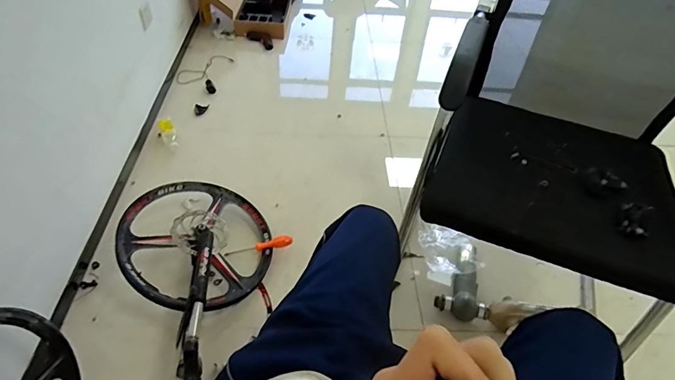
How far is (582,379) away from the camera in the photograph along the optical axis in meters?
0.567

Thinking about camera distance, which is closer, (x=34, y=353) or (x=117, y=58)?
(x=34, y=353)

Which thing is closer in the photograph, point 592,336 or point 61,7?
point 592,336

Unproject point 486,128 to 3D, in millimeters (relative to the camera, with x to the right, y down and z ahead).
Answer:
(344, -144, 985)

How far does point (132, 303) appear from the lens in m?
1.087

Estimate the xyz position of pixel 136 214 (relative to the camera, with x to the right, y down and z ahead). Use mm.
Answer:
(-558, 69, 1150)

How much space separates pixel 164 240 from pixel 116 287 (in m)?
0.184

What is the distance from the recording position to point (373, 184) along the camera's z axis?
4.611ft

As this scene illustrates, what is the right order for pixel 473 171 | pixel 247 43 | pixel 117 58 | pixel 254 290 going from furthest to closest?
pixel 247 43 > pixel 117 58 > pixel 254 290 > pixel 473 171

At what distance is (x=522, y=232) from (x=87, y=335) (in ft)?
3.370

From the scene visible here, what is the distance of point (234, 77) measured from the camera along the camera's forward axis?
1931mm

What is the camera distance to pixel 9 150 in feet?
2.203

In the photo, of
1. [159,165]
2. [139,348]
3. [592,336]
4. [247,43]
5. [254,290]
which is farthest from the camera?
[247,43]

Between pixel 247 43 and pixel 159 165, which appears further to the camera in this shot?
pixel 247 43

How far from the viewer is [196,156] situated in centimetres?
153.0

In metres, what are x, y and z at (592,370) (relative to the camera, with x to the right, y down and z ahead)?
(0.339, 0.240, 0.581)

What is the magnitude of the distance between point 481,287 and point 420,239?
0.717ft

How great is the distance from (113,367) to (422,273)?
2.697 ft

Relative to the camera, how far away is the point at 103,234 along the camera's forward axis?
48.26 inches

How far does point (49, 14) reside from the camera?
918 millimetres

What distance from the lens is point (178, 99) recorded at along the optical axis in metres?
1.718

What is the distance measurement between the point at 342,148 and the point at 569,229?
906 millimetres

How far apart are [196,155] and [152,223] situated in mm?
349
